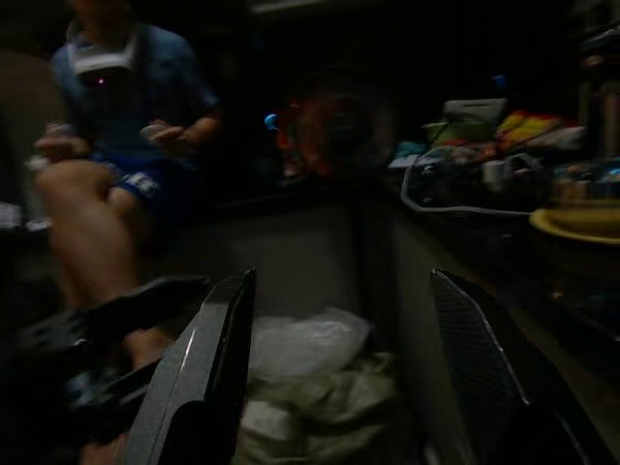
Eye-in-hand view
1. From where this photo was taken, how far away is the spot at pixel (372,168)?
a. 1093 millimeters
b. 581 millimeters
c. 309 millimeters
a.
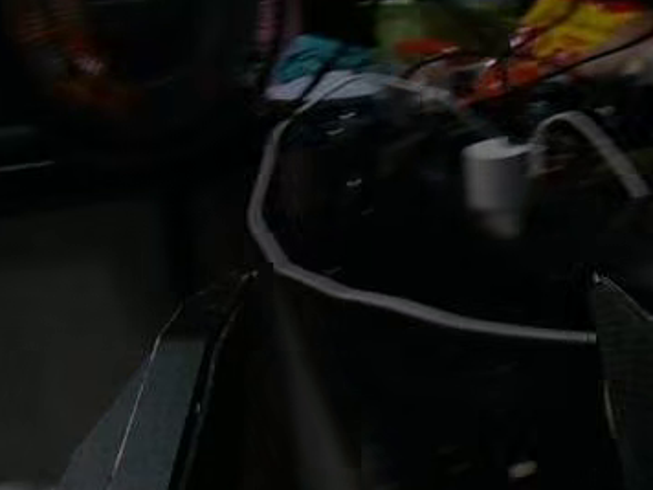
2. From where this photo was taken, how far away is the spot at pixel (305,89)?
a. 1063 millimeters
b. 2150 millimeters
a.
